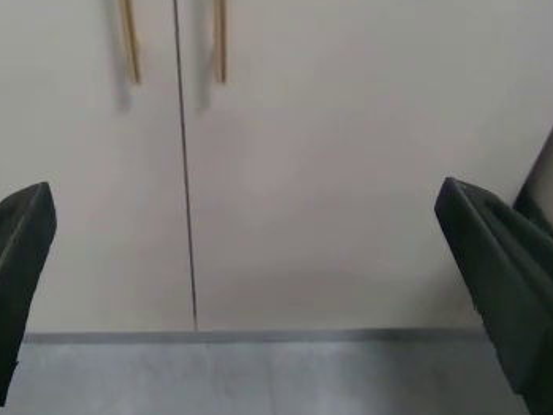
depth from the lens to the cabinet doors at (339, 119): 552 millimetres.
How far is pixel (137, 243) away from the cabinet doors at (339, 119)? 291 millimetres.
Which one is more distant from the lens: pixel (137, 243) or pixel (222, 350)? Pixel (222, 350).
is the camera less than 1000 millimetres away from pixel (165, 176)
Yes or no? Yes.
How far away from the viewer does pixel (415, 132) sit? 576 millimetres.
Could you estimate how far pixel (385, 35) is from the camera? 495 millimetres.
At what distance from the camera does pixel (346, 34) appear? 488 millimetres.
